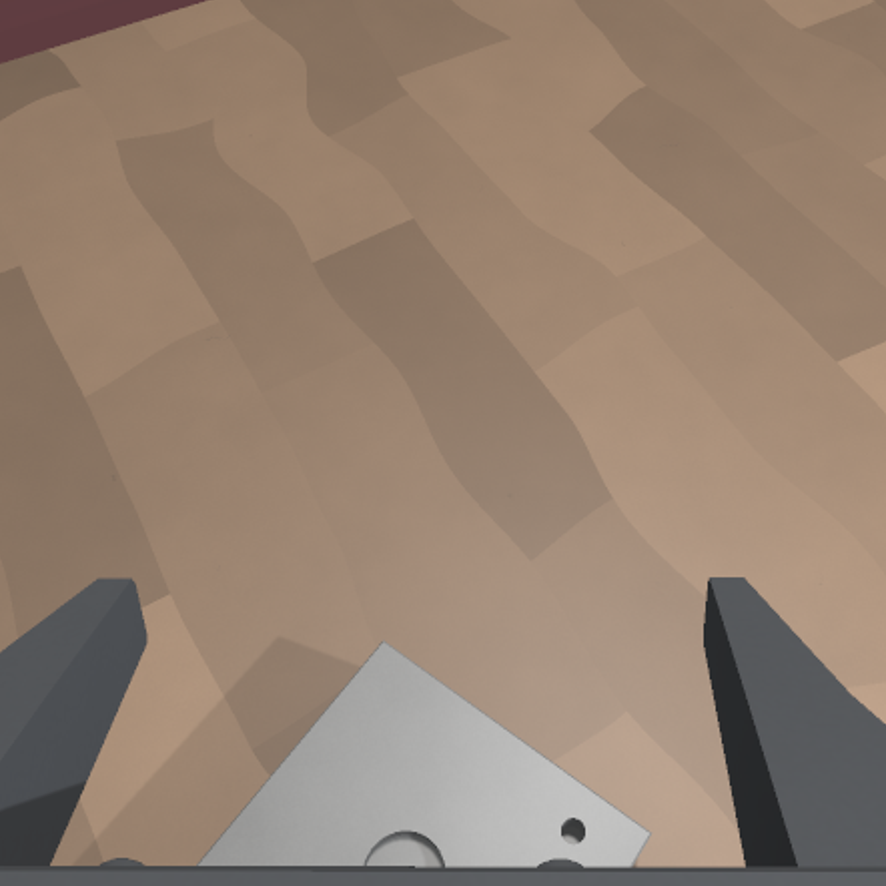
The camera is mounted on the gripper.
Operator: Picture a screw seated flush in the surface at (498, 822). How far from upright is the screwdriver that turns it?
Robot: About 0 deg.
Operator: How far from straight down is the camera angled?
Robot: About 33 deg.
